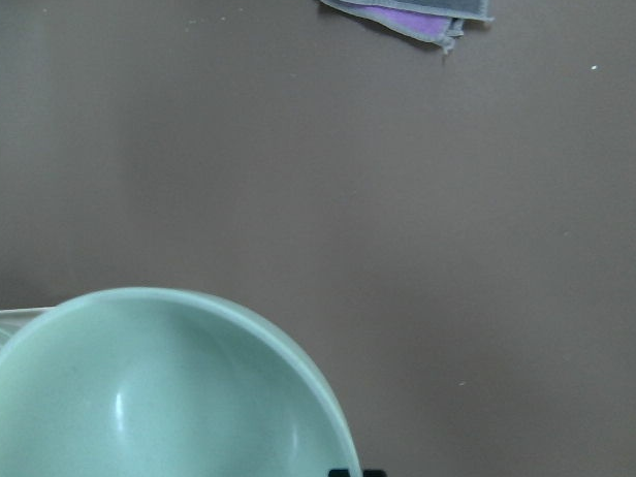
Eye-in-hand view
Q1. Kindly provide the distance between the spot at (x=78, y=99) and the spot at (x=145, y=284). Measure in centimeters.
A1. 17.7

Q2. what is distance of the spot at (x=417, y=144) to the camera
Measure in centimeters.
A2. 37.1

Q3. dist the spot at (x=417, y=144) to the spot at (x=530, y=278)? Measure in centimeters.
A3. 13.2

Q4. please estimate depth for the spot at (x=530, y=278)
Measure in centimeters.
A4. 35.8

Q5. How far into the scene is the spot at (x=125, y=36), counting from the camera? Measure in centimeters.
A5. 41.7

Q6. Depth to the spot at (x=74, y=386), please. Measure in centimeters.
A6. 19.8

